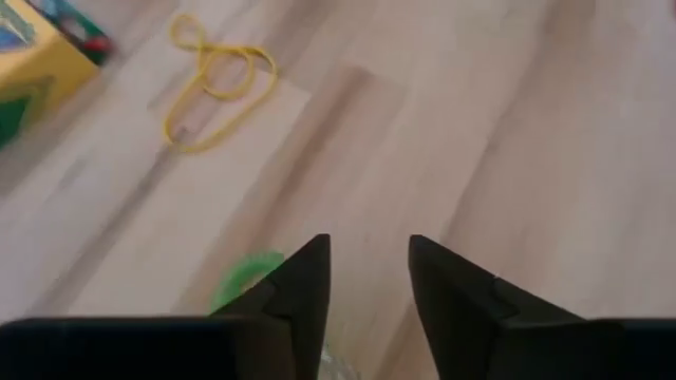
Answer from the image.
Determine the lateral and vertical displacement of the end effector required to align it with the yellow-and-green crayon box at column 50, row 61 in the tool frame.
16.3 cm to the left, 5.9 cm up.
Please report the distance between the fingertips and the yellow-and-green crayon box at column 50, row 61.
Approximately 19.7 cm.
